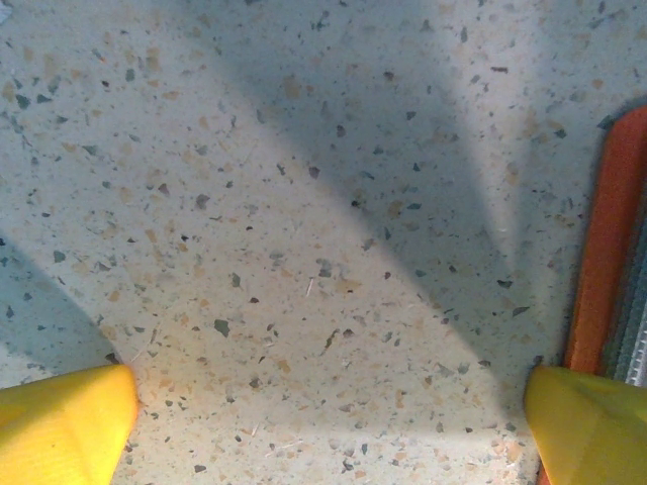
Operator: is the camera less than 0.05 m away from the point at column 326, row 312
Return JSON.
Robot: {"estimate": false}
Operator: From the camera, how far is the point at column 36, row 332 (meters)? Return JSON.
Robot: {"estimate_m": 0.09}
Operator: how far away is the point at column 620, row 462 from the camera in this shot
[meters] Return JSON.
Robot: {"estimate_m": 0.06}
Operator: I need to know: is the point at column 502, row 176 over 0.04 m from the camera? Return JSON.
Robot: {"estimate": true}
Operator: Let me know the depth of the point at column 636, row 215. [meters] Return JSON.
Robot: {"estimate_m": 0.08}
